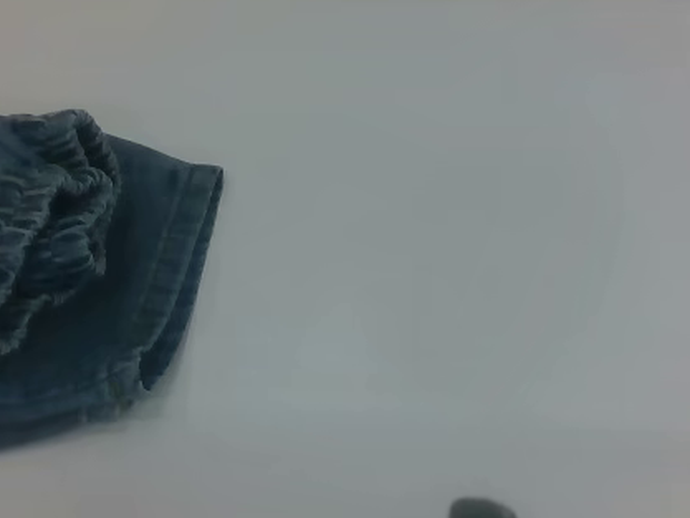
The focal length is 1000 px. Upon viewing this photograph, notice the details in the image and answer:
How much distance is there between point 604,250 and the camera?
595 mm

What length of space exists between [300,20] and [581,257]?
11.34 inches

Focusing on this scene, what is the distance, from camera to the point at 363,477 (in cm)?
50.0

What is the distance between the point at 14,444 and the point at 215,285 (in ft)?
0.46

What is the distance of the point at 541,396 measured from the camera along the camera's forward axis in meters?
0.53

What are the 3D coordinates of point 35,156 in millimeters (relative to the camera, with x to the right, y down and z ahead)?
(-166, -55, 544)

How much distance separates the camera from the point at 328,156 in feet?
2.13

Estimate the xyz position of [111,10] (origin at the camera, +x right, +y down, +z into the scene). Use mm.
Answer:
(-173, -184, 757)

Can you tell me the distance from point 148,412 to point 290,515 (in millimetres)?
97

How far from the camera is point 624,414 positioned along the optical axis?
20.57 inches

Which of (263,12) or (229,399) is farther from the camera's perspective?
(263,12)

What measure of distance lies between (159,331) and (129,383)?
43 mm

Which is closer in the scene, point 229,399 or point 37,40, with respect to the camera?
point 229,399

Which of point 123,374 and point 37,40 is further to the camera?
point 37,40

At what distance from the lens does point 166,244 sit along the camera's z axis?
1.921 ft

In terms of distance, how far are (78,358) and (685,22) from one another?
488mm

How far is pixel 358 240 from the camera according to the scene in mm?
602

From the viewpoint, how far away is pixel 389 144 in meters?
0.66

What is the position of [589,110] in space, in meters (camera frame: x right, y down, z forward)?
(0.162, -0.098, 0.675)

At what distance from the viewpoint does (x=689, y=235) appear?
602 mm

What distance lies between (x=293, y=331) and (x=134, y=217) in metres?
0.12
